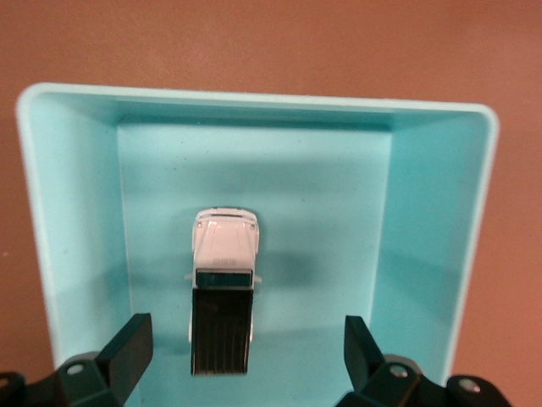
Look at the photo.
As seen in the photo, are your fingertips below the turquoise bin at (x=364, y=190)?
Yes
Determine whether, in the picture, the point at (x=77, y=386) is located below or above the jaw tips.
Below
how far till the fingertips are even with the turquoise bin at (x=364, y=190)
125 mm
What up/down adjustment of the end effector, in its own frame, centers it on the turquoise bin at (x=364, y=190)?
58 mm up
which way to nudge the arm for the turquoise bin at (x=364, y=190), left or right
Right
